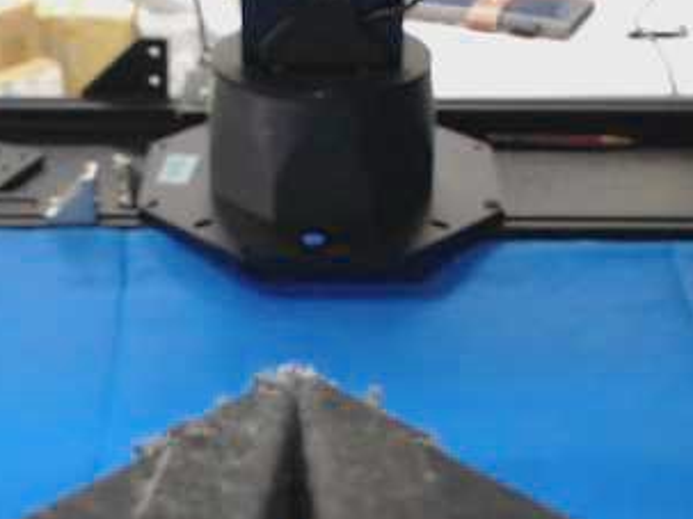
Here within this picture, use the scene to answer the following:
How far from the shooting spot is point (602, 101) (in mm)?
948

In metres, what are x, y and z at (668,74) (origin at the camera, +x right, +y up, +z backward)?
(0.241, 0.138, -1.131)

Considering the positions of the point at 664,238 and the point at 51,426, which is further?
the point at 664,238

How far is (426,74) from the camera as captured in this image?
774 millimetres

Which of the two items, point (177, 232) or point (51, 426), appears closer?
point (51, 426)

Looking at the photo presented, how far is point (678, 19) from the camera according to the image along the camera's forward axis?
123.5cm

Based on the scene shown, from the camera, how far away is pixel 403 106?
0.76m

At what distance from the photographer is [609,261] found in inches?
30.86

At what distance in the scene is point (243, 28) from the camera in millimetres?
748

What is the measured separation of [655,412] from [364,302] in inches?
6.18

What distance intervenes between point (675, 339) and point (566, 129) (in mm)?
254

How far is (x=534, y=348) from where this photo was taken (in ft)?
2.31

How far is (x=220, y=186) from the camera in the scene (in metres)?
0.79

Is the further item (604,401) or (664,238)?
(664,238)

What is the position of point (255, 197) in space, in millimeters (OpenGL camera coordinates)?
(-47, 32, -768)

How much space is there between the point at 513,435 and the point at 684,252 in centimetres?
20.1

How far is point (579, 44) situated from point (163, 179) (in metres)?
0.49

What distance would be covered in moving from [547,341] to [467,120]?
0.26 meters

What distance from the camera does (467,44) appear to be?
1188 mm

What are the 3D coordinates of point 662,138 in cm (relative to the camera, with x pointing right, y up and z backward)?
(19.6, 7.5, -93.9)

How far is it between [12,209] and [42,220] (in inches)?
1.26
